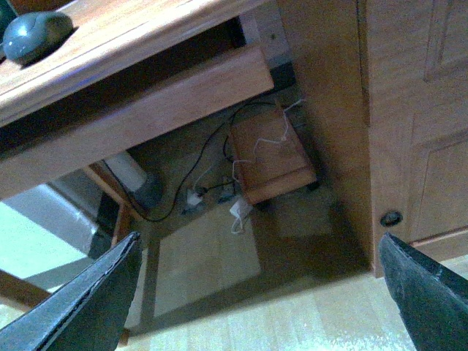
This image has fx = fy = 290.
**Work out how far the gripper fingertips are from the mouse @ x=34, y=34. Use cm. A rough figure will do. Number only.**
36

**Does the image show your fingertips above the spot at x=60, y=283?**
yes

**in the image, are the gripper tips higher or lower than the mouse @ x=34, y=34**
lower

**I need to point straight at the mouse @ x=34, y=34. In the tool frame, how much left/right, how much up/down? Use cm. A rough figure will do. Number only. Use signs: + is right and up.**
(-23, 5)

